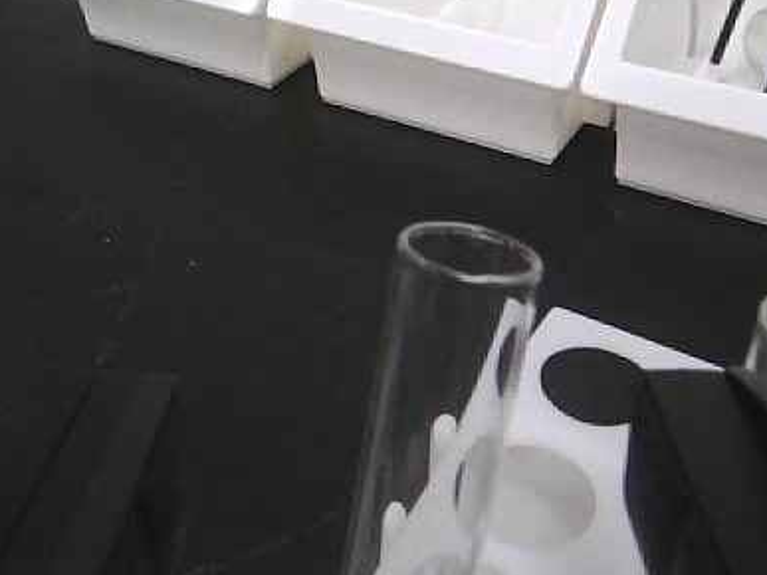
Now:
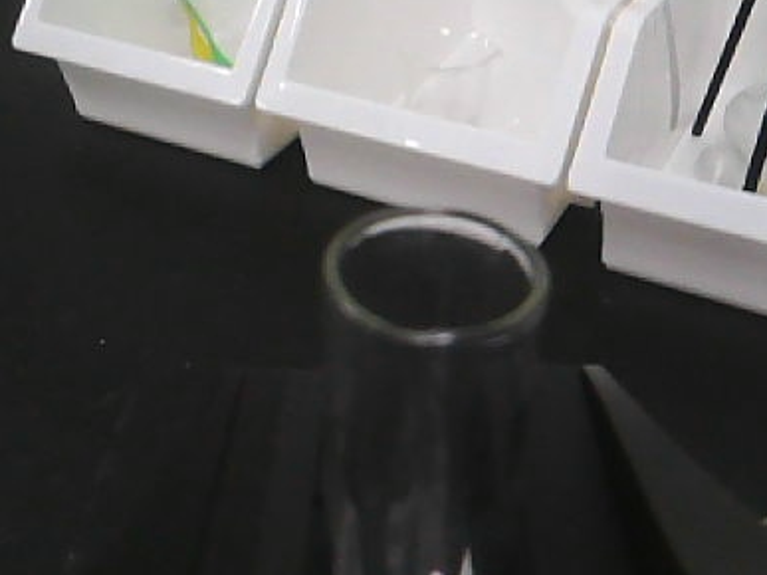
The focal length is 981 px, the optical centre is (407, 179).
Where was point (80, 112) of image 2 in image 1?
[92, 32]
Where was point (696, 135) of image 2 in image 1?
[715, 64]
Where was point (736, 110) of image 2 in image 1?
[756, 28]
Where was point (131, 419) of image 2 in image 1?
[136, 311]
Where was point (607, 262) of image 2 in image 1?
[620, 177]
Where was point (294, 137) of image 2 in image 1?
[306, 58]
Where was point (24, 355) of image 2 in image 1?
[30, 252]
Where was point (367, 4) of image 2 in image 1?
out of view
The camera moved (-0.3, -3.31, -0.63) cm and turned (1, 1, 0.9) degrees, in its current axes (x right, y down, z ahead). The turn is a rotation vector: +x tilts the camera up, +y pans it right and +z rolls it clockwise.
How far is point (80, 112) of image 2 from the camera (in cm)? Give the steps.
In image 1: (92, 32)
Lens distortion: small
Without the rotation = (92, 32) rotated by (-1, -1, -0.9) degrees = (72, 54)
Disparity in y = 54 − 112 = -58 px
Pixels from centre = 54 − 179 = -125 px
Depth = (focal length × move down − pixels from centre × move ahead) ÷ disparity = (981 × (-3.31) − (-125) × (-0.63)) ÷ (-58) = (-3247.11 − 78.75) ÷ (-58) = -3325.86 ÷ (-58) = 57.3 cm
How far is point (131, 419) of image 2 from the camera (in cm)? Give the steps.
In image 1: (136, 311)
Lens distortion: small
Without the rotation = (136, 311) rotated by (-1, -1, -0.9) degrees = (119, 334)
Disparity in y = 334 − 419 = -85 px
Pixels from centre = 334 − 179 = 155 px
Depth = (focal length × move down − pixels from centre × move ahead) ÷ disparity = (981 × (-3.31) − 155 × (-0.63)) ÷ (-85) = (-3247.11 − (-97.65)) ÷ (-85) = -3149.46 ÷ (-85) = 37.1 cm
